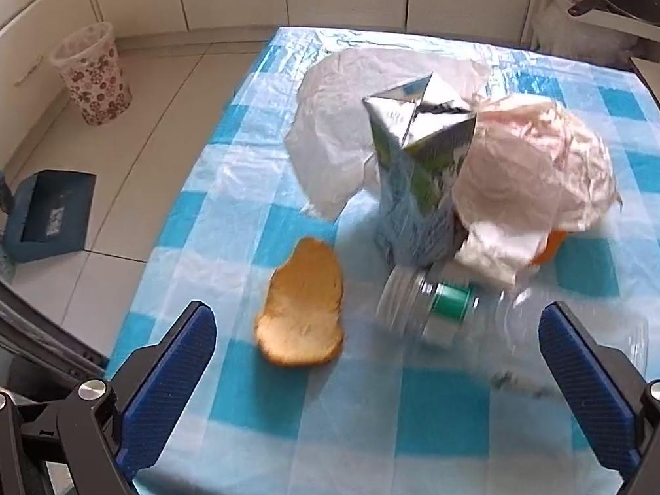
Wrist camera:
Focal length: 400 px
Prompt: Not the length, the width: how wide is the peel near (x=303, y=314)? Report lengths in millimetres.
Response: Around 50 millimetres.

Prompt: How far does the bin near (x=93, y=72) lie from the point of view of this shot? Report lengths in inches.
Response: Around 34.6 inches.

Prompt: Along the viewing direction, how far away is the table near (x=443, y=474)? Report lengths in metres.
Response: Around 0.183 metres.

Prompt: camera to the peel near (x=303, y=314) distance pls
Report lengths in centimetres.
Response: Around 24.1 centimetres.

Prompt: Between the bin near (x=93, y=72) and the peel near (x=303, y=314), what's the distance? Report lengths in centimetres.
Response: Around 105.2 centimetres.

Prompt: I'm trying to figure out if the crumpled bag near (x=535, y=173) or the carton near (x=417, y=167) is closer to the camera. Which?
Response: The carton.

